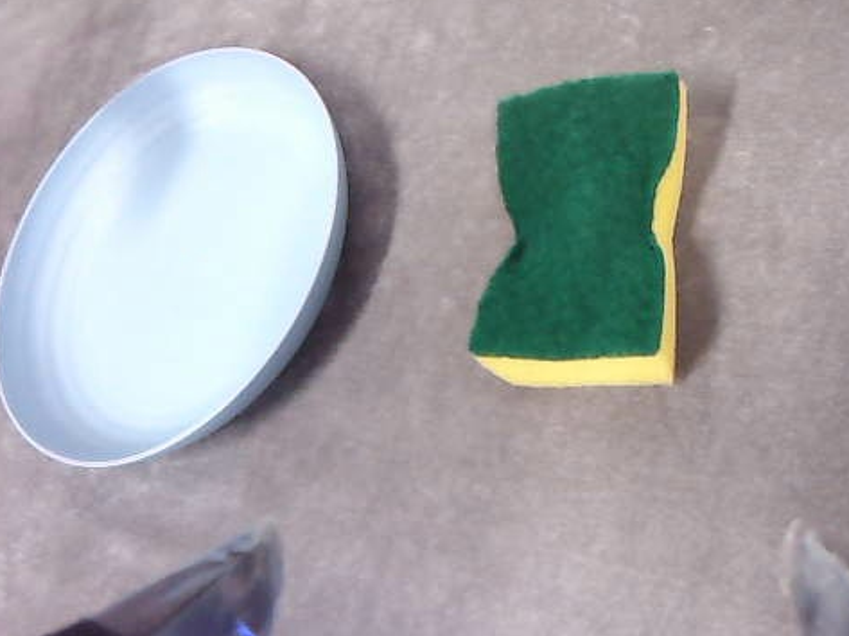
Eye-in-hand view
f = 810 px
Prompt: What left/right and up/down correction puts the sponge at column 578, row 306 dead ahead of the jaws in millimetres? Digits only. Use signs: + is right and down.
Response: [+13, -4]

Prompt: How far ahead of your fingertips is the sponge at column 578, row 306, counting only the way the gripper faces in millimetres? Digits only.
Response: 135

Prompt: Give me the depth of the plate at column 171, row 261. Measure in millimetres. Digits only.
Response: 382

